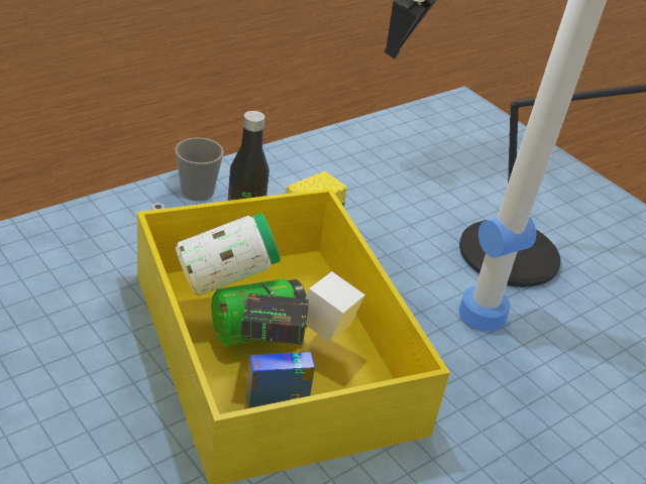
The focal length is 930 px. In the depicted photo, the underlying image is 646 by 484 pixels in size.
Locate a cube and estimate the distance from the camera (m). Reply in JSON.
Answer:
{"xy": [332, 306], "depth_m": 1.228}

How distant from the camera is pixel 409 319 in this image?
1216 mm

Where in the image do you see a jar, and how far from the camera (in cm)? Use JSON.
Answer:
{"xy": [227, 254], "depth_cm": 124.9}

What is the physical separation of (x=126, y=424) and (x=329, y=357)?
0.977 feet

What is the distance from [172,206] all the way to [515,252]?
57.2cm

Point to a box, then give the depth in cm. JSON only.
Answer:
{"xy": [279, 378], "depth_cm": 117.6}

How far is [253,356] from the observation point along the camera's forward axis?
1.178 m

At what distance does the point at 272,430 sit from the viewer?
3.570 ft

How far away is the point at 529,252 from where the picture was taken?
1533 mm

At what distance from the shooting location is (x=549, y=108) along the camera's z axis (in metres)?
1.169

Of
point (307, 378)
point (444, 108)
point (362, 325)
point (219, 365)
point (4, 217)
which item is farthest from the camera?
point (4, 217)

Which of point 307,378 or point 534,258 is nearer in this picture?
point 307,378

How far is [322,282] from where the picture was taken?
49.49 inches

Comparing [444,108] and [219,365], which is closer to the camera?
[219,365]

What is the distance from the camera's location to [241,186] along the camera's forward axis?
4.580 ft

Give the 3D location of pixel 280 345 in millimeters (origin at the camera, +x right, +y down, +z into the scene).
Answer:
(-61, 146, 1313)

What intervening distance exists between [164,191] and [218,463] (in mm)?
613

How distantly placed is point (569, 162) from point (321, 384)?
2.641ft

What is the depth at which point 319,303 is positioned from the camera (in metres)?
1.239

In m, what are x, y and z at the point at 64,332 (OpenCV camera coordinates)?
(-0.359, 0.125, 1.285)
